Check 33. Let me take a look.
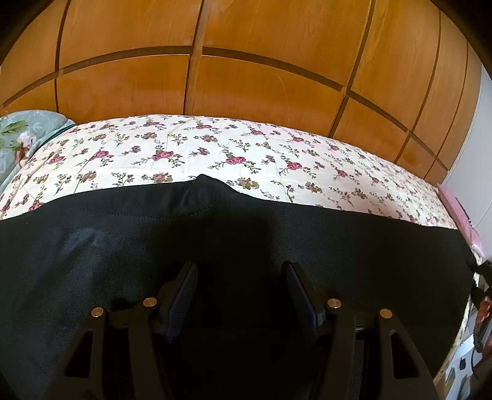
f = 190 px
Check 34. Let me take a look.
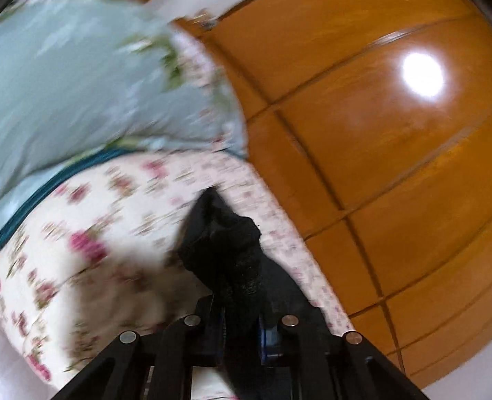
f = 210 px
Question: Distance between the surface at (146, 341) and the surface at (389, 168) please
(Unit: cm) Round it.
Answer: approximately 68 centimetres

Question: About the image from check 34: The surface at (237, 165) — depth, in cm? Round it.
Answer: approximately 47 centimetres

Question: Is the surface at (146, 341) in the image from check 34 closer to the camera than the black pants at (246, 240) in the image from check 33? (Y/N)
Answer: Y

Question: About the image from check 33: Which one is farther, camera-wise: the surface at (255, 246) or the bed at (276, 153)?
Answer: the bed at (276, 153)

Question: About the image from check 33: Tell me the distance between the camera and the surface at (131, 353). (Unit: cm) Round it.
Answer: approximately 4 centimetres

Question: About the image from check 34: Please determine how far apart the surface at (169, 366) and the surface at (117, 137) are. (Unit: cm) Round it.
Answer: approximately 22 centimetres

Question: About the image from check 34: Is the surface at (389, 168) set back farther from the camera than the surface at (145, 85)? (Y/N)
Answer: Y

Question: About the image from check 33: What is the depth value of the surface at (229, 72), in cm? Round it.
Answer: approximately 33 centimetres

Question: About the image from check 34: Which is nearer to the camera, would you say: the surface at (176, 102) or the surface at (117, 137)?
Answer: the surface at (117, 137)

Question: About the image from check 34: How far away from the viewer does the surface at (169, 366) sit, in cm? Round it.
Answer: approximately 5 centimetres

